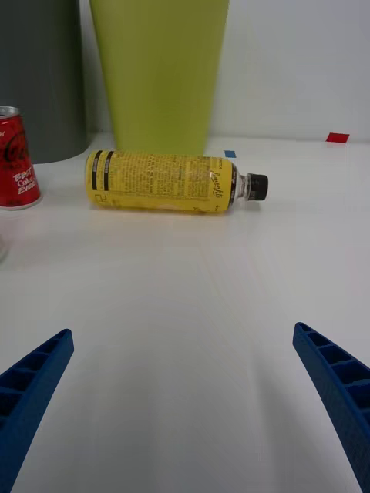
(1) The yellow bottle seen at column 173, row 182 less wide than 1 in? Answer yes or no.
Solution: no
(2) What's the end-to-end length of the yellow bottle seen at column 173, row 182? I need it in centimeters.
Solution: around 20.4 cm
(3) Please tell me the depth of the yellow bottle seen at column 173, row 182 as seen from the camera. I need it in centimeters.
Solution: That's 32.9 cm.
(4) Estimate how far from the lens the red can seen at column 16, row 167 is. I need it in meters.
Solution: I'd estimate 0.331 m.
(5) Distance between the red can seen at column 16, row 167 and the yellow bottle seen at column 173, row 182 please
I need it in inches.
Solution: Best guess: 6.9 in.
